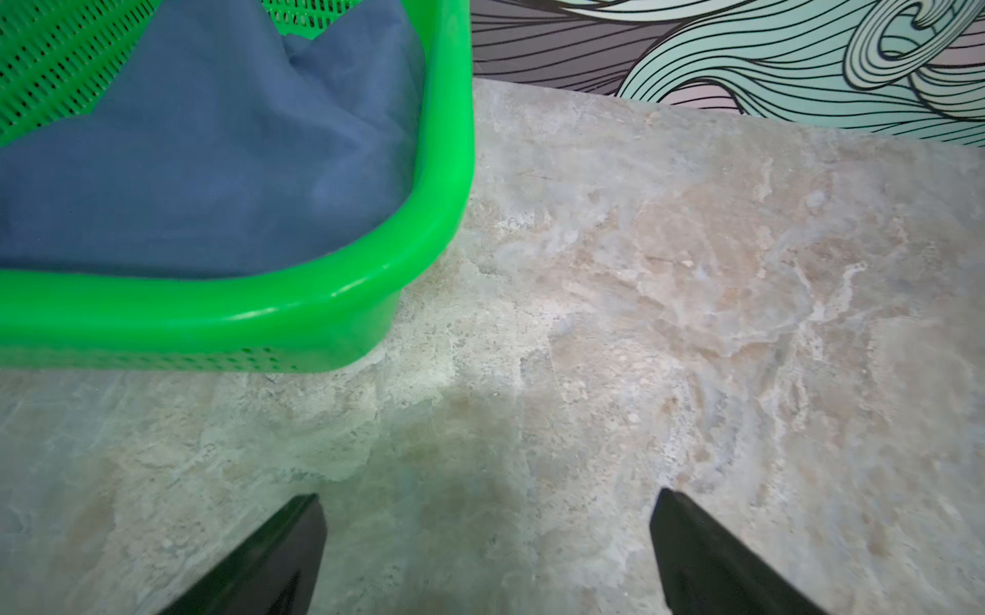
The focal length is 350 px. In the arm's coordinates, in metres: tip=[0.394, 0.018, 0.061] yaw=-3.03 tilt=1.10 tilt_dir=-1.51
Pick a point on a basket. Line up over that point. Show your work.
Basket: pixel (267, 311)
Spot straight below the gripper: (475, 529)
Gap right in the picture ≈ -0.052 m
Gap up in the picture ≈ 0.029 m
Picture right, in the arm's axes = (cos(yaw), sin(yaw)) = (cos(-3.03), sin(-3.03)) = (-0.994, -0.111)
Picture up, in the arm's axes = (-sin(yaw), cos(yaw)) = (0.111, -0.994)
Move = gap right × picture right + gap up × picture up = -0.052 × (-0.994, -0.111) + 0.029 × (0.111, -0.994) = (0.055, -0.023) m
New position = tip + move = (0.394, 0.018) + (0.055, -0.023) = (0.449, -0.005) m
Distance to move = √(0.055² + (-0.023)²) = 0.060 m
Lined up already (within 0.02 m)? 0.060 ≥ 0.02, so no
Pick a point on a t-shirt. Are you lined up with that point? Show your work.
T-shirt: pixel (213, 160)
Spot straight below the gripper: (475, 529)
Gap right in the picture ≈ -0.127 m
Gap up in the picture ≈ 0.132 m
Picture right, in the arm's axes = (cos(yaw), sin(yaw)) = (cos(-3.03), sin(-3.03)) = (-0.994, -0.111)
Picture up, in the arm's axes = (-sin(yaw), cos(yaw)) = (0.111, -0.994)
Move = gap right × picture right + gap up × picture up = -0.127 × (-0.994, -0.111) + 0.132 × (0.111, -0.994) = (0.141, -0.117) m
New position = tip + move = (0.394, 0.018) + (0.141, -0.117) = (0.535, -0.099) m
Distance to move = √(0.141² + (-0.117)²) = 0.183 m
Lined up (within 0.02 m)? 0.183 ≥ 0.02, so no
